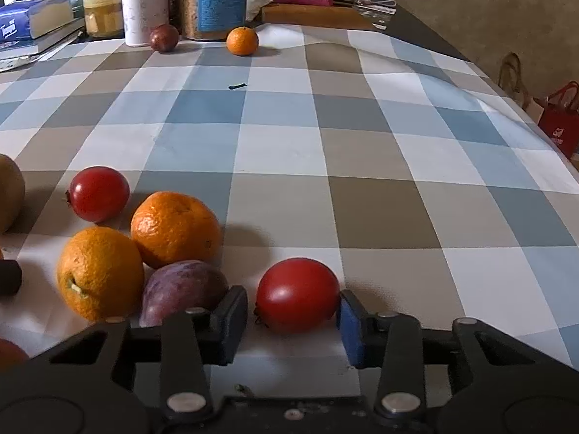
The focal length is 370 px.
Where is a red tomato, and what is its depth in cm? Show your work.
Position in the image: (298, 294)
Edges: (256, 295), (340, 295)
Size in pixels = 340 - 256 = 84 px
Actual size ~ 3.1 cm
Depth = focal length * actual size / size in pixels = 370 * 3.1 / 84 = 13.7 cm
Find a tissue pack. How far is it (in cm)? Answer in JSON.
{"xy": [27, 16], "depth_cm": 39.0}
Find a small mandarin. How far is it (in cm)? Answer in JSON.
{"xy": [243, 40], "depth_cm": 38.6}
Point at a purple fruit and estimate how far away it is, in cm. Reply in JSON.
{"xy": [181, 289], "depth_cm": 13.6}
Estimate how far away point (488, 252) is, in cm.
20.6
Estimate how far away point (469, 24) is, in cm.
142.3
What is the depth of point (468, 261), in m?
0.20
